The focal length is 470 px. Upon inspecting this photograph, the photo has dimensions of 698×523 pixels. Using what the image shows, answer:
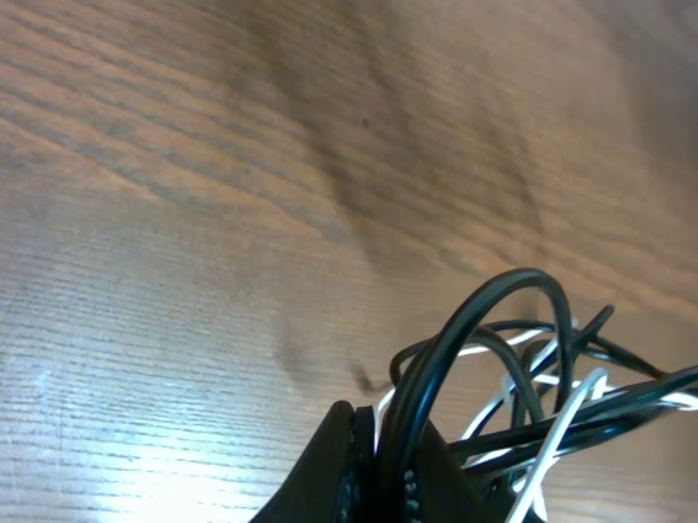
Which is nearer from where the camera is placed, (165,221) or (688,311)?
(165,221)

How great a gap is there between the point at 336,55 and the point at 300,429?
8.80 inches

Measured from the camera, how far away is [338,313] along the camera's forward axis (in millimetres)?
291

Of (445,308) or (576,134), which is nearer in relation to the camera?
(445,308)

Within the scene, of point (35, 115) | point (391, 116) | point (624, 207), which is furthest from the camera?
point (624, 207)

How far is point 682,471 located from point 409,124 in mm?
411

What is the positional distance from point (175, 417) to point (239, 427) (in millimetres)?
36

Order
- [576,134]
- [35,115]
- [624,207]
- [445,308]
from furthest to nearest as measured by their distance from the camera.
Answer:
[624,207], [576,134], [445,308], [35,115]

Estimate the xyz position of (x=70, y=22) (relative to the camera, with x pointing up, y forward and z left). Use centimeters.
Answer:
(11.4, 23.2, 13.3)

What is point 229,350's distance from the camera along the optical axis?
27.2 cm

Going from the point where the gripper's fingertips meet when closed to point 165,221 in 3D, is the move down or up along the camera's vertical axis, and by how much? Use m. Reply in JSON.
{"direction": "up", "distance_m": 0.055}

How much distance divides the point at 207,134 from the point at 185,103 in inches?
0.72

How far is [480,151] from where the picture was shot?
312mm

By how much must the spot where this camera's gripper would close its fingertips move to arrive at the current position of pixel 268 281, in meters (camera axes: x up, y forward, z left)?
(0.023, 0.180, 0.051)

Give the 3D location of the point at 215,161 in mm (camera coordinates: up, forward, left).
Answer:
(54, 259, 71)

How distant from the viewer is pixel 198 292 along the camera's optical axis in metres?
0.26

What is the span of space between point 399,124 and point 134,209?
15.9cm

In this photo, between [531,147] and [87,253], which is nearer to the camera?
[87,253]

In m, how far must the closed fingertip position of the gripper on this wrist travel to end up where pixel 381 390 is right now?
0.22

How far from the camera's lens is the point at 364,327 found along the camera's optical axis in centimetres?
29.7

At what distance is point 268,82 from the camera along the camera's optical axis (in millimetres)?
264

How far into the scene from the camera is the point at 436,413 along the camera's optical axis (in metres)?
0.32

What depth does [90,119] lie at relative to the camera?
0.24 metres

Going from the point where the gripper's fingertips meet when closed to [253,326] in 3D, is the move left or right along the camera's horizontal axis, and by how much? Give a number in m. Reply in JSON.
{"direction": "left", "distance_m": 0.059}

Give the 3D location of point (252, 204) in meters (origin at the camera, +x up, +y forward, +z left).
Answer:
(0.032, 0.268, 0.054)

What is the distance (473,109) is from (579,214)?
11.9 centimetres

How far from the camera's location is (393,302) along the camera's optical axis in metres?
0.30
